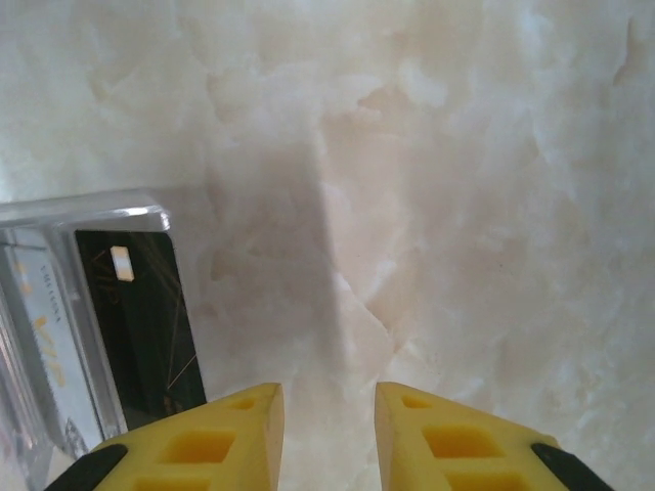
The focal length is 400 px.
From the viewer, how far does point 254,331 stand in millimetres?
192

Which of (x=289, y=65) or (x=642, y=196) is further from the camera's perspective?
(x=642, y=196)

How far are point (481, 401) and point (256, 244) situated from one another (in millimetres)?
153

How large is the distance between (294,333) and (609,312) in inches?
6.94

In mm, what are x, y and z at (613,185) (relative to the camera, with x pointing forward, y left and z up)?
(203, -146, 33)

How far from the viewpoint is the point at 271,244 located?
183 mm

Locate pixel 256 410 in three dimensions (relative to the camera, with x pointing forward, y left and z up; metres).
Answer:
(0.075, 0.013, -0.030)

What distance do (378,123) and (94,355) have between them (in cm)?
14.2

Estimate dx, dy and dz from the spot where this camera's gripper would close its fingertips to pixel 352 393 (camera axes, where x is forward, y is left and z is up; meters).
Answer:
(0.115, -0.012, -0.039)

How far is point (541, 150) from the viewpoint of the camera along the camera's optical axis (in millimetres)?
194

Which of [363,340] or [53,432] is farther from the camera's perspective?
[363,340]

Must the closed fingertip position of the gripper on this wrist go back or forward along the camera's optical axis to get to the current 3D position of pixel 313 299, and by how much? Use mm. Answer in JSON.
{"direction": "forward", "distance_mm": 100}

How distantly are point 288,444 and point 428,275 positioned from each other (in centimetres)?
11.4

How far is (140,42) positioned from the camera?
0.513ft

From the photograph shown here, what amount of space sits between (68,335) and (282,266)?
88 millimetres

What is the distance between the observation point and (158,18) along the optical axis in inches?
6.12

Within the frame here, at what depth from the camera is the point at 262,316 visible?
0.625ft

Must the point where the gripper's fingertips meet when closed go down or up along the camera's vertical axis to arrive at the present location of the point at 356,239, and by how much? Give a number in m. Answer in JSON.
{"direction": "up", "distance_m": 0.040}

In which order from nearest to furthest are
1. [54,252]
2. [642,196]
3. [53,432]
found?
[54,252] → [53,432] → [642,196]

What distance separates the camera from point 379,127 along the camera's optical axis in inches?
7.06

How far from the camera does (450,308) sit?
8.14 inches

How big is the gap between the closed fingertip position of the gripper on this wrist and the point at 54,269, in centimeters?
9.4

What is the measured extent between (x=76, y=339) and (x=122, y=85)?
0.10 meters

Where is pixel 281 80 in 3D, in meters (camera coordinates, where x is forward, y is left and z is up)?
(0.168, 0.019, 0.071)

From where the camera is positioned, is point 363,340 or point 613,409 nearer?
point 363,340

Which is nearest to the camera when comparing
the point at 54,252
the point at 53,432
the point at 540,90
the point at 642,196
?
the point at 54,252

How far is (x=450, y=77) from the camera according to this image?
17.9cm
